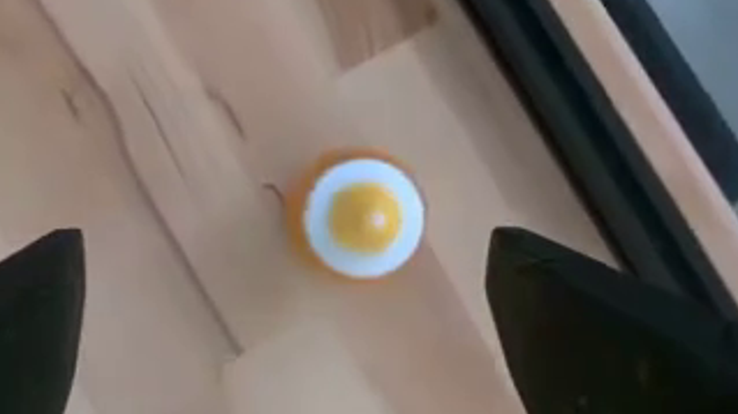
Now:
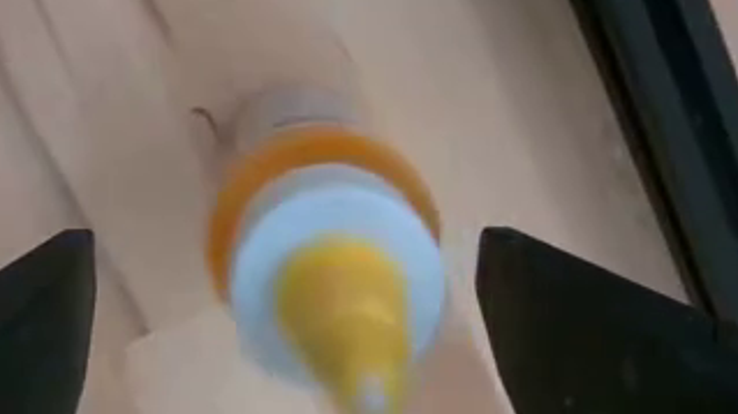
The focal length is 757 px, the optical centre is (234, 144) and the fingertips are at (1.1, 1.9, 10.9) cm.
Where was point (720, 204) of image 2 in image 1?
[637, 218]
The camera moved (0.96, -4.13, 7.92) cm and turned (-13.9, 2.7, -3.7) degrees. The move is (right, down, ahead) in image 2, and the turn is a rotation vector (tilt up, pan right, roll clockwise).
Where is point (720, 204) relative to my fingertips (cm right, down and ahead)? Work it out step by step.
Same point in image 1: (637, 218)
Lens distortion: small
Corrected for the turn = (637, 218) rotated by (13.9, -2.7, 3.7) degrees = (593, 58)
Disparity in y = 58 − 204 = -146 px
Pixels from centre = 58 − 144 = -86 px
Depth = (focal length × move down − pixels from centre × move ahead) / disparity = (757 × (-4.13) − (-86) × 7.92) / (-146) = (-3126.41 − (-681.12)) / (-146) = -2445.29 / (-146) = 16.7 cm
Right of the camera = (x − centre x) × depth / focal length = (720 − 234) × 16.7 / 757 = 10.7 cm
Down from the camera = (y − centre y) × depth / focal length = (204 − 144) × 16.7 / 757 = 1.3 cm
From the fingertips = (right, down, depth) − fingertips = (10.7, 1.3, 16.7) − (1.1, 1.9, 10.9) = (9.6, -0.6, 5.8) cm
Would closing now pinch that exact spot? no
